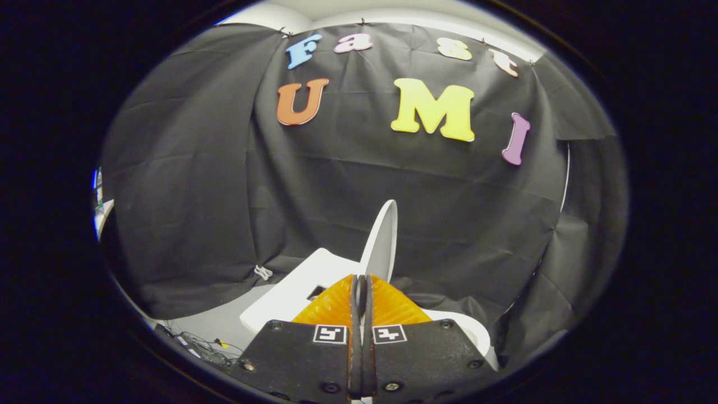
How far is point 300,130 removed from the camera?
2.979 feet

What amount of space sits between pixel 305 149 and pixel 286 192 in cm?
32.7

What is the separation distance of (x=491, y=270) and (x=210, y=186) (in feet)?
5.71

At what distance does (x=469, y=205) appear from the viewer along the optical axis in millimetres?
799

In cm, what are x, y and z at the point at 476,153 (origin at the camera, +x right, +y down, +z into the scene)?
(53.3, -27.9, 70.4)

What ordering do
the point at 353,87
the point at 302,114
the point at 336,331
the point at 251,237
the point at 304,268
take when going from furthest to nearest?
the point at 251,237, the point at 302,114, the point at 353,87, the point at 304,268, the point at 336,331

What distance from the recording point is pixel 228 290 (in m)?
0.93

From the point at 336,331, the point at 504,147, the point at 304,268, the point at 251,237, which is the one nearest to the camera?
the point at 336,331

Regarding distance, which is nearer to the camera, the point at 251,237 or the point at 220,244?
the point at 220,244

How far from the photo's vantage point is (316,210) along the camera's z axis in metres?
1.07

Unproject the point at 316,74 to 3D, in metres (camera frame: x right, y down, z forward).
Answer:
(-0.282, -0.874, 0.757)

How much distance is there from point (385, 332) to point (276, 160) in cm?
110.7

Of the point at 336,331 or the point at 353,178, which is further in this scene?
the point at 353,178

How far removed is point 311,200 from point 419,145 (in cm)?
69.8

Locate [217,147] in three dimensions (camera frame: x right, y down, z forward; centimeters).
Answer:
(-79.4, -35.7, 68.3)

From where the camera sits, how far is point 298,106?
0.84m

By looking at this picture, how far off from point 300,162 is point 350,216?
46.8 cm

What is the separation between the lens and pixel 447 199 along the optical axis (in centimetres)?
82.4

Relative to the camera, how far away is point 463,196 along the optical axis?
0.80 m

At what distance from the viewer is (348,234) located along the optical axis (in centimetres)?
105.8

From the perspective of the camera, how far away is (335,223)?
1056 mm

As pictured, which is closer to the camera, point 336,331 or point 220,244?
point 336,331

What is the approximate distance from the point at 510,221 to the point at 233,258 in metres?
1.79
